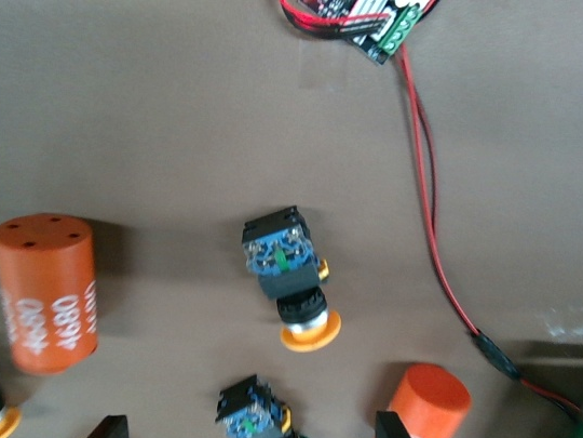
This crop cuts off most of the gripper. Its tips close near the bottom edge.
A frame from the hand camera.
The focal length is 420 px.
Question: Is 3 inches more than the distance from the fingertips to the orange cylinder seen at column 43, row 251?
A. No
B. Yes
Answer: A

